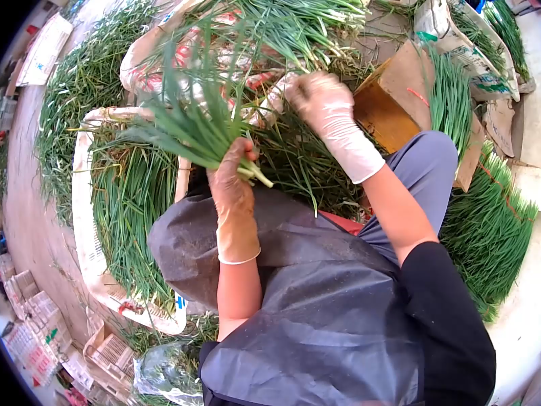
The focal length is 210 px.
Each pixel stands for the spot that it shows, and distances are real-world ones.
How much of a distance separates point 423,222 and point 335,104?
24.1cm

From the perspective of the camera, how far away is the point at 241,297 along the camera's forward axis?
338 mm

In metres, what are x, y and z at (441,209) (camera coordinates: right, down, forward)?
(0.372, 0.012, 0.339)

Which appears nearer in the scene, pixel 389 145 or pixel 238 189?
pixel 238 189

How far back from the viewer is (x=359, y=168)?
290 millimetres

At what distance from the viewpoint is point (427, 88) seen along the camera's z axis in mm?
425

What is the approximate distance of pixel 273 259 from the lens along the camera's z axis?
0.371 metres

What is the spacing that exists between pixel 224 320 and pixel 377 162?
39.2 centimetres

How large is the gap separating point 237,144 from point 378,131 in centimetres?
62.7

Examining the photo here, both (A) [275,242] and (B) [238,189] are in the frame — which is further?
(A) [275,242]

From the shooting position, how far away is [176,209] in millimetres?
377

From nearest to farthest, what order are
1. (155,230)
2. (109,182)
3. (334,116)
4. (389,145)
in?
(334,116), (155,230), (109,182), (389,145)

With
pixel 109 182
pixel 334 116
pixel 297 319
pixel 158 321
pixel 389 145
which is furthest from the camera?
pixel 389 145

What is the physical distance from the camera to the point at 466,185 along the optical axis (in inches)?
18.39

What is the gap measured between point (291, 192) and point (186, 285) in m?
0.406

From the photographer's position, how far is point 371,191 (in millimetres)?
306

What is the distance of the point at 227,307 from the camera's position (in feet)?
1.130

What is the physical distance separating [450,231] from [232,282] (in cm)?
92.3

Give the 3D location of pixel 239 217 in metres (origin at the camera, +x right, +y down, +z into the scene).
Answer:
(-0.045, 0.022, 0.303)

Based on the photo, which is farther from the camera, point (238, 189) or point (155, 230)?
point (155, 230)

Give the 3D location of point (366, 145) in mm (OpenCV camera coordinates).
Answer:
(146, -89, 286)

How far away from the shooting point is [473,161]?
1.493 feet

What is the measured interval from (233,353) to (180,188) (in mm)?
368
